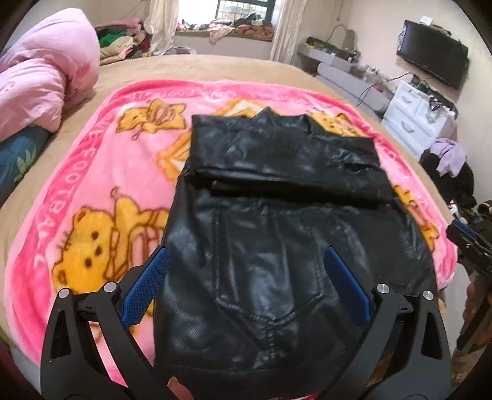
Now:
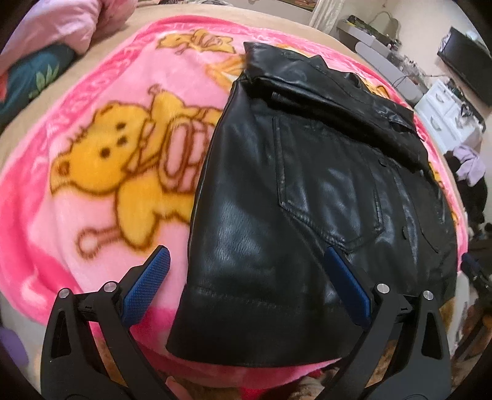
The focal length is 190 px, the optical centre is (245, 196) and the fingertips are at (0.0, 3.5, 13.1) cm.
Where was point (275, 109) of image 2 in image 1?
[218, 196]
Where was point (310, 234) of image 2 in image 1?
[241, 319]
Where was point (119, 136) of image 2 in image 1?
[95, 246]
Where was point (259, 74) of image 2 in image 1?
[199, 164]
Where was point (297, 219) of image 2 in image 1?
[229, 310]
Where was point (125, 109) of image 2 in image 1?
[95, 216]
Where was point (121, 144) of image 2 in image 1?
[98, 254]
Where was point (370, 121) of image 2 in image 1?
[315, 181]
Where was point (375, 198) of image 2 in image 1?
[316, 266]
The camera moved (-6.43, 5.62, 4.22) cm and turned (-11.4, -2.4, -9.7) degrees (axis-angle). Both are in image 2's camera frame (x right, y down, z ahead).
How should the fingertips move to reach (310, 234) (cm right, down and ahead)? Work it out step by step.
In image 1: (241, 319)
Lens distortion: too large to triangulate
Depth ~ 13.7 cm
Right of the camera ~ 4.9 cm
Down from the camera ~ 2.9 cm
From the fingertips = (right, down, depth) - fingertips = (4.9, 2.9, 13.7) - (0.0, 3.5, 13.1) = (4.9, -0.6, 0.6) cm
Between the fingers? maybe
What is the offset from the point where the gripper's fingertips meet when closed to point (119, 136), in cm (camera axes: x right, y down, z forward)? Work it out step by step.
In image 1: (95, 246)
Lens distortion: too large to triangulate
Depth ~ 15.8 cm
Right of the camera ~ -13.1 cm
Down from the camera ~ -6.2 cm
From the fingertips = (right, down, depth) - fingertips = (-13.1, -6.2, 15.8) - (0.0, 3.5, 13.1) = (-13.1, -9.7, 2.7) cm
Between the fingers? no
